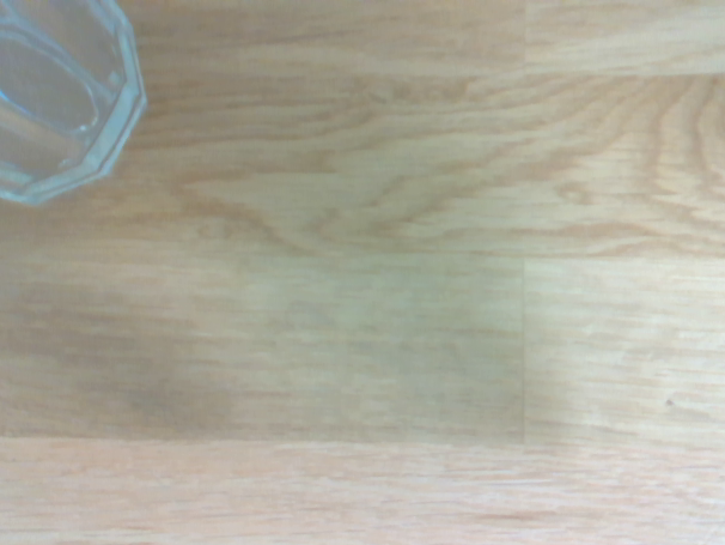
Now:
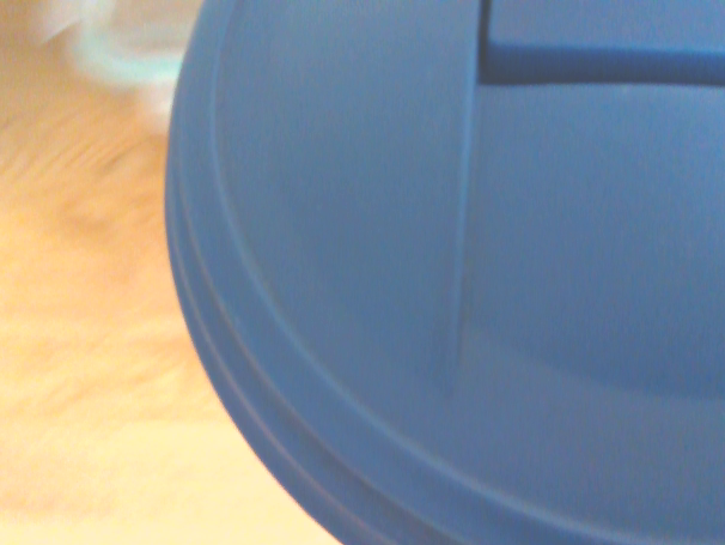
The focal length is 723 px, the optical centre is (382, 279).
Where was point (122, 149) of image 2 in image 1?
out of view
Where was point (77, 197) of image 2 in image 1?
out of view
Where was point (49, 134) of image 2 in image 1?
out of view
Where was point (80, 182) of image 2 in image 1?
out of view
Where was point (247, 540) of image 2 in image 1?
out of view
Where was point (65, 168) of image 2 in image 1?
out of view
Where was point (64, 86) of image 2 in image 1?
out of view
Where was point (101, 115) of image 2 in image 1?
out of view
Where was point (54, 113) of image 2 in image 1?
out of view
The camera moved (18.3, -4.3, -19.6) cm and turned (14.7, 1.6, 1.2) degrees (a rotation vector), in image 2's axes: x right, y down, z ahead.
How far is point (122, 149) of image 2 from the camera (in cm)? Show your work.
Same point in image 1: out of view, so can't triangulate
Estimated depth ≈ 43.6 cm
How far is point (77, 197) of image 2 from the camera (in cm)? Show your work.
Same point in image 1: out of view, so can't triangulate
Estimated depth ≈ 42.7 cm
